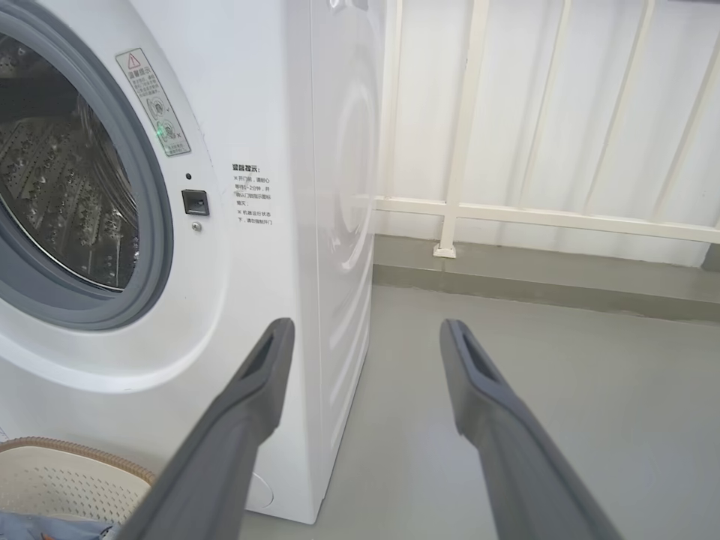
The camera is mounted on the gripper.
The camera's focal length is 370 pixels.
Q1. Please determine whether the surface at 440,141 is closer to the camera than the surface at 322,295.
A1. No.

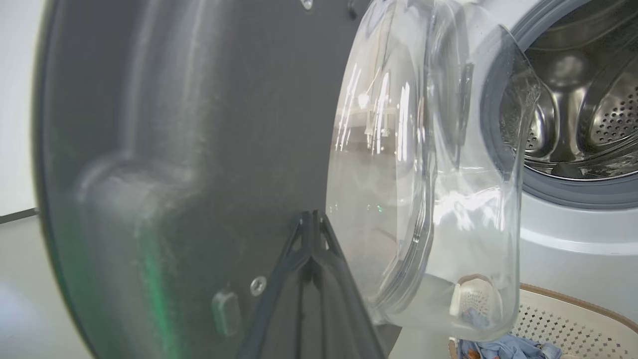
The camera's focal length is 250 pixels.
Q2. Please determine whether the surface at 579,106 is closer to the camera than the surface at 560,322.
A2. No.

